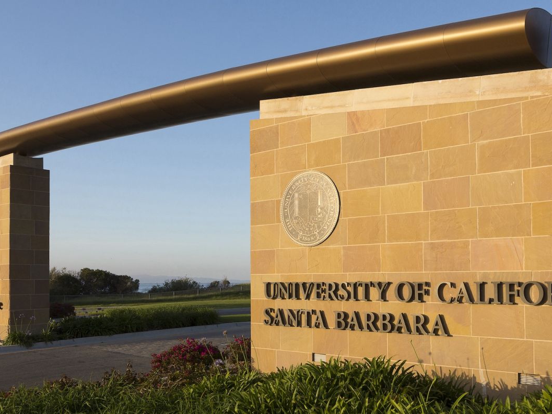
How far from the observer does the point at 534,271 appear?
828cm

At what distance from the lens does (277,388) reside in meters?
7.78

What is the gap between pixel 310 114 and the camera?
1120 centimetres

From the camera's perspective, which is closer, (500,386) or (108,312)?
(500,386)

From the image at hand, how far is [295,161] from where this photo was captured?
11261mm

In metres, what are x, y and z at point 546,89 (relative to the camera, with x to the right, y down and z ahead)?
(3.56, -1.55, 8.53)

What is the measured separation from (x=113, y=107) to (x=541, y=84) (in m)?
10.8

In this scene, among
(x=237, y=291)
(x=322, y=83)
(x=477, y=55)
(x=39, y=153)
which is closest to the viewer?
(x=477, y=55)

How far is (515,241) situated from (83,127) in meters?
12.6

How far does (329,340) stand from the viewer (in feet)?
34.4

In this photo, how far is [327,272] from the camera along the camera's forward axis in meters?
10.7

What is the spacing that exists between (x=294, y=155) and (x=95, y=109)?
761cm

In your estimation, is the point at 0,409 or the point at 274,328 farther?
the point at 274,328

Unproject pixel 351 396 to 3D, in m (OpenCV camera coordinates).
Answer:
(0.87, 2.19, 7.54)

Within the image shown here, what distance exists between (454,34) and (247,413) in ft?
21.5

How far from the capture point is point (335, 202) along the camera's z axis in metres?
10.6

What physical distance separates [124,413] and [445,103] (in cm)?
602

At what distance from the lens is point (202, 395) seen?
879cm

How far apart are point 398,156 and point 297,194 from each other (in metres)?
2.10

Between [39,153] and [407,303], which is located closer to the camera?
[407,303]

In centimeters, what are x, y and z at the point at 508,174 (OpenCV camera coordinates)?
(308, -43, 859)

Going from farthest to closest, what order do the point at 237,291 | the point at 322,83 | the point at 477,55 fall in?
the point at 237,291 → the point at 322,83 → the point at 477,55

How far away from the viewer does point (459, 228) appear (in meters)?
9.02
